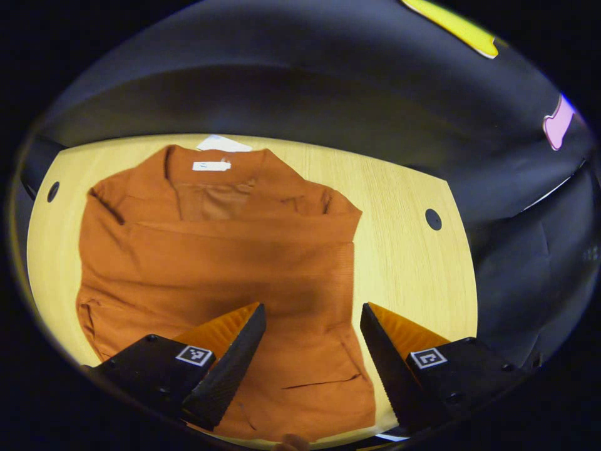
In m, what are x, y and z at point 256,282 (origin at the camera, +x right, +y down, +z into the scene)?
(-0.058, 0.083, 0.248)

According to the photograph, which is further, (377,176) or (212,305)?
(377,176)

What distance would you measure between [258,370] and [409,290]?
29.0 centimetres

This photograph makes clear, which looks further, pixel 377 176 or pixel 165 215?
pixel 377 176

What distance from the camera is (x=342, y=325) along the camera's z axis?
249 mm

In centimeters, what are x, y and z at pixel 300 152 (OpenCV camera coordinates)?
(-0.2, -15.6, 35.6)

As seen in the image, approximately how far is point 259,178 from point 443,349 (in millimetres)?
318

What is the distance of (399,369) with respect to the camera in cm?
6.4

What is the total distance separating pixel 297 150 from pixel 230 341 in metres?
0.356

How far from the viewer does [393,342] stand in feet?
0.262

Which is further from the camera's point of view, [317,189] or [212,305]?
[317,189]

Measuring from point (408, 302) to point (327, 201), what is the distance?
0.249 meters

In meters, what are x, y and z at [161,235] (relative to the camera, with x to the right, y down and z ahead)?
(-0.203, 0.015, 0.241)

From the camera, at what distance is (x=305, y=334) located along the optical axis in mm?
232

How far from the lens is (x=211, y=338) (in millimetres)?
86

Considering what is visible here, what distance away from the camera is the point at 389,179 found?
0.385m

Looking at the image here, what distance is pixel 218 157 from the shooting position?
29.6 cm

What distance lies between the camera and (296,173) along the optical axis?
321mm

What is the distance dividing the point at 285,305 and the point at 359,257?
0.471ft

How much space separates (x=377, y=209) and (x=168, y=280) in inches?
14.33

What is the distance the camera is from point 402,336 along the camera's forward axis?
85 mm
